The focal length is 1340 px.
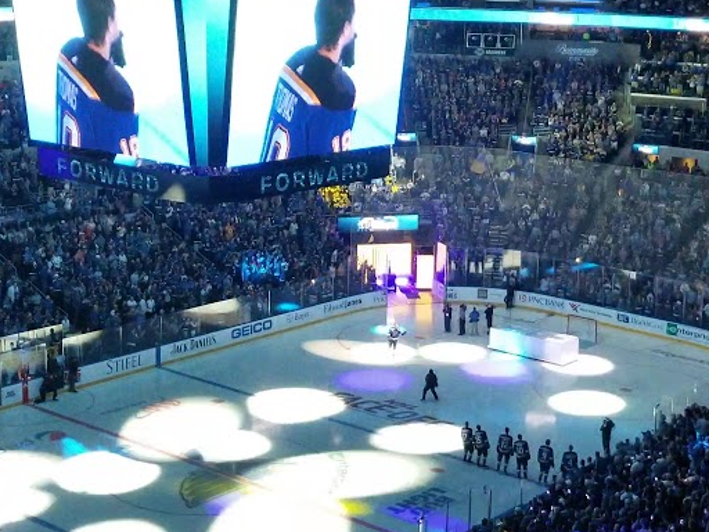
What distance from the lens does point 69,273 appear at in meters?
31.6

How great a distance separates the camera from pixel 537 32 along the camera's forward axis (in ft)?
148

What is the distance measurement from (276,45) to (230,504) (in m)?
7.44

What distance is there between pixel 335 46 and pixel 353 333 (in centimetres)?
1186

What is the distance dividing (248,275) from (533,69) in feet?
46.7

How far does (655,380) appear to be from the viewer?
29.1 meters

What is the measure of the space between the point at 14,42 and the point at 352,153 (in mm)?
19587

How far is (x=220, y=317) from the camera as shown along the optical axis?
104ft

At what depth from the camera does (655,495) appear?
1699 cm

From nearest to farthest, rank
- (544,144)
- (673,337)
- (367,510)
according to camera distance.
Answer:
(367,510) < (673,337) < (544,144)

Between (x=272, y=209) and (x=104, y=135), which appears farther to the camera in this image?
(x=272, y=209)

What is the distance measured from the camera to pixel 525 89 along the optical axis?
42.4 m

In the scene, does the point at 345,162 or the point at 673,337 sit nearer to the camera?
the point at 345,162

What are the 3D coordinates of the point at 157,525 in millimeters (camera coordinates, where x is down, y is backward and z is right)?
(3988, -21140, -3006)

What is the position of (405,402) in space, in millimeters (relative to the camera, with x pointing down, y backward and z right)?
(2786, -27555, 1045)

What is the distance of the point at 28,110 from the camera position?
23593mm

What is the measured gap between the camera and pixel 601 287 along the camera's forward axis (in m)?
34.0

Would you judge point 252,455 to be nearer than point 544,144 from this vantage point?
Yes

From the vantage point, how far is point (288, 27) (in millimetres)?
21896

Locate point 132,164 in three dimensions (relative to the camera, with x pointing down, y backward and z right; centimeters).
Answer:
(-167, -2242, -361)

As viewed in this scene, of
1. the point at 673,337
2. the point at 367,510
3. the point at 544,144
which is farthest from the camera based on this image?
the point at 544,144

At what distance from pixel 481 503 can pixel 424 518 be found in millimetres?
1628

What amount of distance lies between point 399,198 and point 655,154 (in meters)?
8.54
